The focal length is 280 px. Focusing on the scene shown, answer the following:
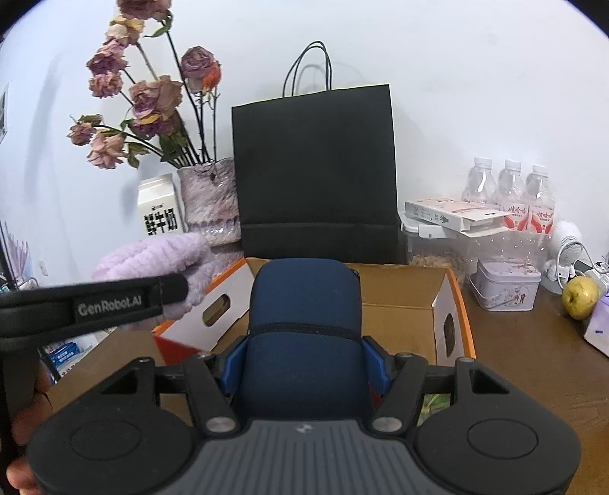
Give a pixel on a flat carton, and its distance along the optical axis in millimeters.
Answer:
(453, 215), 332 millimeters

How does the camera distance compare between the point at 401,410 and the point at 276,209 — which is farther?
the point at 276,209

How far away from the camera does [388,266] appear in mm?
393

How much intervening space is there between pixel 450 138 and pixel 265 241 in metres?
0.368

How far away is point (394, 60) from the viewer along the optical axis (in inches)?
14.44

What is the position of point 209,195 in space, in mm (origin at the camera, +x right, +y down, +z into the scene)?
(-159, -131, 437)

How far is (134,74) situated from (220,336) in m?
0.672

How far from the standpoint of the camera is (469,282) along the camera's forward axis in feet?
1.394

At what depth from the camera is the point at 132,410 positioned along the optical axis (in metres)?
0.053

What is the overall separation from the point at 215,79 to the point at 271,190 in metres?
0.196

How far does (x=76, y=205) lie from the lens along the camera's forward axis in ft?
2.385

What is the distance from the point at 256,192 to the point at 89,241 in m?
0.763

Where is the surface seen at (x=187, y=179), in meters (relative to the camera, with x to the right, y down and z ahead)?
(-0.199, -0.162, 0.430)

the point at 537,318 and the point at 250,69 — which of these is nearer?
the point at 537,318

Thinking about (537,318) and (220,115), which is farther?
(220,115)

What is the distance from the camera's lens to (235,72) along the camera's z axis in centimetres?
44.4

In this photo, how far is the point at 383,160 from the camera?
1.136ft

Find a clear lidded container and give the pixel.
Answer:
(438, 248)

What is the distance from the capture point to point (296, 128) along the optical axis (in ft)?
1.219
